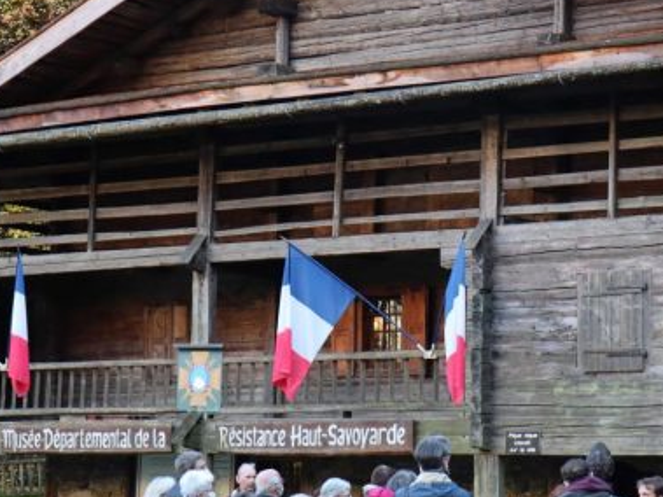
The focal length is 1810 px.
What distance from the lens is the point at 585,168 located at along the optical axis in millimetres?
23684

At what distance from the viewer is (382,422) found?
22460 millimetres

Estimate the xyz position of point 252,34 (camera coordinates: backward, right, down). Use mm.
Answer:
(-26157, -1126, -3074)

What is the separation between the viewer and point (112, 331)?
2852cm

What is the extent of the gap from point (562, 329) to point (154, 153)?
25.6 ft

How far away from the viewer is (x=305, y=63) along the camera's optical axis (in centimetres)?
2555

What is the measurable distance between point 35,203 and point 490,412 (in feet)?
43.6

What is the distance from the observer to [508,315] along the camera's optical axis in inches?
856

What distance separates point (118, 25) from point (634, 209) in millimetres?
8596

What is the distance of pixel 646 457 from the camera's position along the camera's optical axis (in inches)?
924

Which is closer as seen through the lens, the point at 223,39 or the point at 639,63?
the point at 639,63

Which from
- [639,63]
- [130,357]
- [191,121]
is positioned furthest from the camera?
[130,357]

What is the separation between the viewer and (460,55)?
21507mm

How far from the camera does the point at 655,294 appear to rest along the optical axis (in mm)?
20640

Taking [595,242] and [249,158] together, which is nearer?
[595,242]

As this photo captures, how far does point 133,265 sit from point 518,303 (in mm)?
6108

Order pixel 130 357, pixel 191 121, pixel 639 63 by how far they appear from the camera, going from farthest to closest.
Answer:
1. pixel 130 357
2. pixel 191 121
3. pixel 639 63

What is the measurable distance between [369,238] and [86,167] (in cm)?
511

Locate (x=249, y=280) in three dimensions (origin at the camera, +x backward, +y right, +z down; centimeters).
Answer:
(-2716, -123, 49)

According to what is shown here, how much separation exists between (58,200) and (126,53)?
404 centimetres

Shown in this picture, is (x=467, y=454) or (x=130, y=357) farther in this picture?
(x=130, y=357)

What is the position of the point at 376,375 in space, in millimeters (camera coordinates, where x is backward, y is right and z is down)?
(-23523, 591, 1649)

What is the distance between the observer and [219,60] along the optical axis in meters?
26.4
